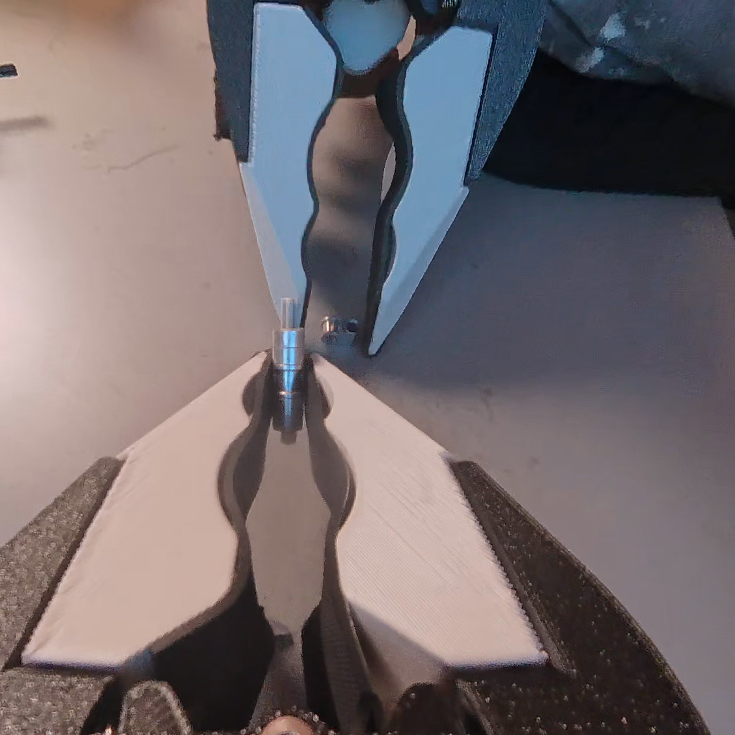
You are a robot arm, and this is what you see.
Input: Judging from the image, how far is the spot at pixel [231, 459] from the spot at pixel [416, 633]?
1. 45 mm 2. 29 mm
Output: 1.
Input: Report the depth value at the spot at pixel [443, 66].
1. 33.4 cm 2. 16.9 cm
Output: 2.
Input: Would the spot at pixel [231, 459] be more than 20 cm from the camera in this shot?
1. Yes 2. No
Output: 2.
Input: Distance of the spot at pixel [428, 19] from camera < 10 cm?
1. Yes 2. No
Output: 2.
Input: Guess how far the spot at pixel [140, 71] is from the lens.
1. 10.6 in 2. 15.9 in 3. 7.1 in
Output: 1.
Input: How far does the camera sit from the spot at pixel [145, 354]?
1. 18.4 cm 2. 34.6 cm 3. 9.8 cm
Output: 1.
